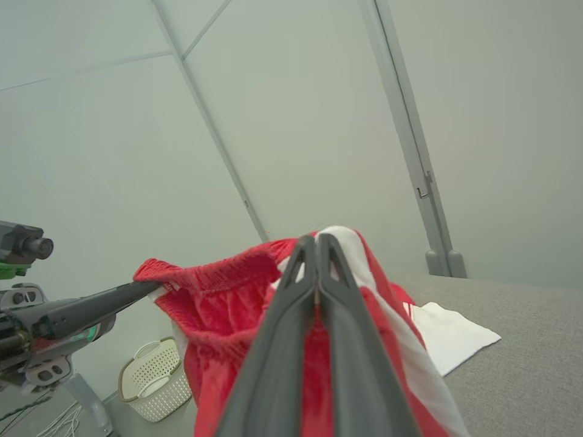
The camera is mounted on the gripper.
Input: Depth estimate for the surface at (566, 50), please. I need it in inches.
Output: That's 17.5 inches.
Input: Who's closer to the camera, the surface at (494, 62) or the surface at (112, 108)?
Output: The surface at (494, 62) sits closer.
Input: Estimate depth: the surface at (476, 338). I need it in inches.
Output: 15.0 inches from the camera.
